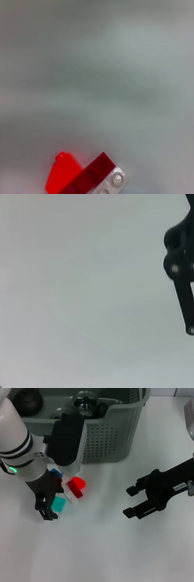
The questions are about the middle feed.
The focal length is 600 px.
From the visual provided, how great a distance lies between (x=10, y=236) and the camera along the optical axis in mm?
527

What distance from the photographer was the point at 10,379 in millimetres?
415

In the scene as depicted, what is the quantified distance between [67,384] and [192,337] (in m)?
0.086

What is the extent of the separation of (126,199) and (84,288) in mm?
94

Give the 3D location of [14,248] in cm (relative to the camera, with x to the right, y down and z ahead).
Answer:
(-6.7, -3.6, 51.3)

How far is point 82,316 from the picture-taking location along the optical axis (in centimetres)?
42.5

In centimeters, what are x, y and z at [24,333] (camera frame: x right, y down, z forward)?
(-5.1, 3.1, 43.8)

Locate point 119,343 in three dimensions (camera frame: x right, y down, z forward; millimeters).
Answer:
(14, 35, 393)

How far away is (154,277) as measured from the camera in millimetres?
419

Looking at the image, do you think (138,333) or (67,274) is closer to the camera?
(138,333)

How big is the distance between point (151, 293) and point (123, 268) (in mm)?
38

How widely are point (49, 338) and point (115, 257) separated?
0.078 m

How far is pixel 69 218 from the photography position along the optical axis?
0.508m

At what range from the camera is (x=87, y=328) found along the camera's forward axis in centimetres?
41.5

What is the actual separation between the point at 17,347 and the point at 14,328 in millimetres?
20

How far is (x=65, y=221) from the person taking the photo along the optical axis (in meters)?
0.508

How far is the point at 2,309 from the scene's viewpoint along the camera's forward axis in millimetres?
467

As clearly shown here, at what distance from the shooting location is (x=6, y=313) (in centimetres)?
46.1

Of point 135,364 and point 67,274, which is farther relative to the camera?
point 67,274

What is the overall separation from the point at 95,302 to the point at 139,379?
8.2 centimetres
